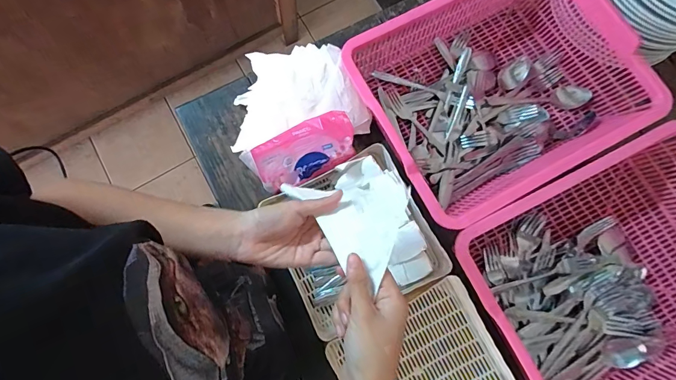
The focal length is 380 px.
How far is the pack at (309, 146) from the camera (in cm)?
57.0
